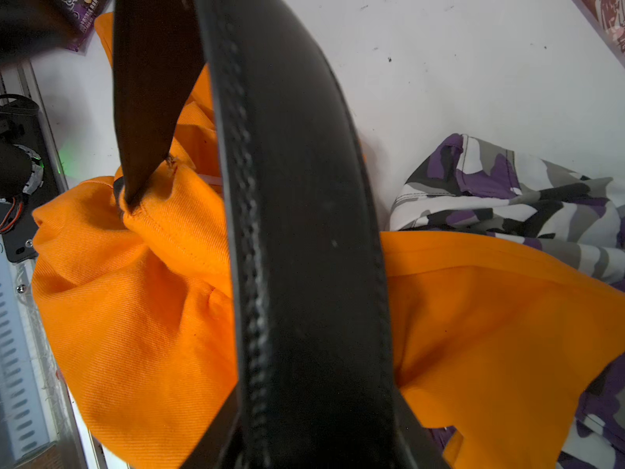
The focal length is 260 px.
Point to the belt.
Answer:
(299,243)

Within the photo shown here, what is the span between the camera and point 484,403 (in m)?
0.197

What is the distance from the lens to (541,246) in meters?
0.222

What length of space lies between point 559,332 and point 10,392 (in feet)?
1.821

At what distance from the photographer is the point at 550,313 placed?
0.207 metres

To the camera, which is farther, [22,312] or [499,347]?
[22,312]

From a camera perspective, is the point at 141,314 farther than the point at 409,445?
Yes

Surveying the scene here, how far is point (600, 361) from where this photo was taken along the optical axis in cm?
20.8

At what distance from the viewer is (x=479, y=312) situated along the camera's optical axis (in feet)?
0.726

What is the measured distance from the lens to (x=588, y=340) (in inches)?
8.16

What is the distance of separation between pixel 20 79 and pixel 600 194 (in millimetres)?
714

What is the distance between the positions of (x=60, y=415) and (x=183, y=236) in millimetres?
317

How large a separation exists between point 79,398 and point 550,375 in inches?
13.15

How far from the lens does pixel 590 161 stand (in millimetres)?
314

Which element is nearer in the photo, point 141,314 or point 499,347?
point 141,314

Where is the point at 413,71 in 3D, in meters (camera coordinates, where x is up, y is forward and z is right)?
(0.200, 0.344, 0.133)

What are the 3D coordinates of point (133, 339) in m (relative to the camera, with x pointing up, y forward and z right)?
(-0.065, 0.176, -0.119)

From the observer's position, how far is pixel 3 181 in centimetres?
30.8
